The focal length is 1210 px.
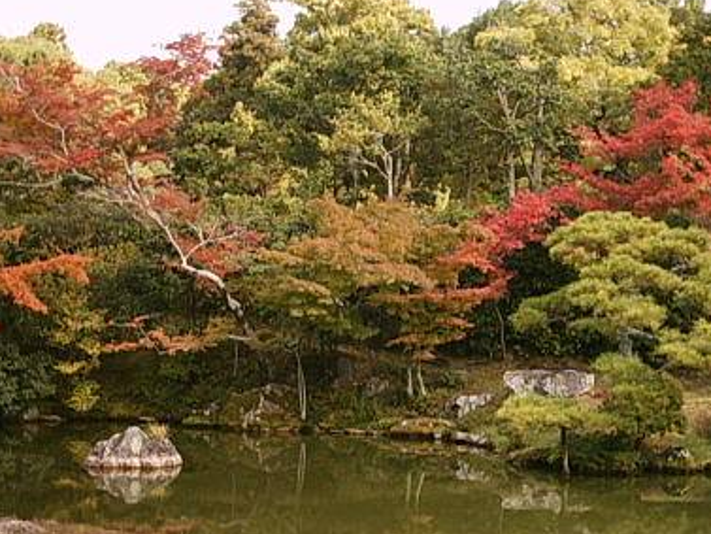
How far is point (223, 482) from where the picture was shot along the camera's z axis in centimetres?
1371

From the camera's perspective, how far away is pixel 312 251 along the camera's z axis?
57.3 feet

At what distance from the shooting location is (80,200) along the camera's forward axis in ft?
66.2

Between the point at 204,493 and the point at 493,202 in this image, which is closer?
the point at 204,493

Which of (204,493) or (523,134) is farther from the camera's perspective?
(523,134)

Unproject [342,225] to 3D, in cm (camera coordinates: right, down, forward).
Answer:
(-19, -60, 1756)

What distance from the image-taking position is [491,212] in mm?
19436

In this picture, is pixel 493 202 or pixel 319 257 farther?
pixel 493 202

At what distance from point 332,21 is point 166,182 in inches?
269

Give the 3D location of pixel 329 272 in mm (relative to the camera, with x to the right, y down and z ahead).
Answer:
(-385, 82, 17654)

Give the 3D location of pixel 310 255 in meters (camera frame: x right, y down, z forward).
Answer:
(-0.66, -0.17, 17.59)

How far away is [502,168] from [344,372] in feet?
24.7

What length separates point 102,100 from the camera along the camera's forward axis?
19.8 metres

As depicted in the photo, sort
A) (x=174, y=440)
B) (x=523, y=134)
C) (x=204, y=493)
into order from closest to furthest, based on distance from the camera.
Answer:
(x=204, y=493) → (x=174, y=440) → (x=523, y=134)

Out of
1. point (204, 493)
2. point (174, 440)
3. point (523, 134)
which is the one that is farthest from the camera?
point (523, 134)

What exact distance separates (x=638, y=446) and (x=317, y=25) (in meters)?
14.4

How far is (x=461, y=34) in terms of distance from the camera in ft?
84.3

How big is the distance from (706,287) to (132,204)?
9670mm

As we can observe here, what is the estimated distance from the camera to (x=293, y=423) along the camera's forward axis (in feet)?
60.5

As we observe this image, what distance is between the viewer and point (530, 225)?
18774 millimetres

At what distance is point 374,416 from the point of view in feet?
59.5

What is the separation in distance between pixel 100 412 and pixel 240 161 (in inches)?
233

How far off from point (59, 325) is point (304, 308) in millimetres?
3902
